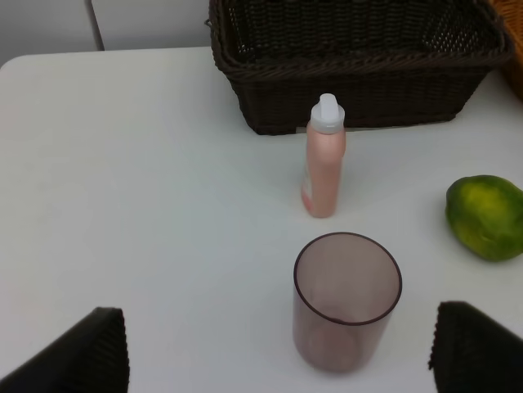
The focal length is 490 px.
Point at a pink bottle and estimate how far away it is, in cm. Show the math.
Location: (325, 131)
Endpoints: (307, 154), (343, 157)
Apparent size = √((343 - 307)² + (157 - 154)²) = 36 px
True size ≈ 3.1 cm
Distance = focal length × true size / apparent size = 490 × 3.1 / 36 = 42.2 cm
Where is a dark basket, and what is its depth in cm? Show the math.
Location: (400, 61)
Endpoints: (218, 67), (494, 67)
Apparent size = 494 - 218 = 276 px
True size ≈ 26.4 cm
Distance = focal length × true size / apparent size = 490 × 26.4 / 276 = 46.9 cm
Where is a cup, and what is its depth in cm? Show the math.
Location: (347, 277)
Endpoints: (346, 371), (349, 233)
Apparent size = √((349 - 346)² + (371 - 233)²) = 138 px
True size ≈ 10.2 cm
Distance = focal length × true size / apparent size = 490 × 10.2 / 138 = 36.2 cm
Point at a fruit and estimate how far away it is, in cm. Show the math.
Location: (484, 212)
Endpoints: (484, 175), (484, 257)
Apparent size = 257 - 175 = 82 px
True size ≈ 7.1 cm
Distance = focal length × true size / apparent size = 490 × 7.1 / 82 = 42.4 cm
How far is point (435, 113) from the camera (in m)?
0.536
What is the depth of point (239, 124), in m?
0.557
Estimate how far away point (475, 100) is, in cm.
58.7
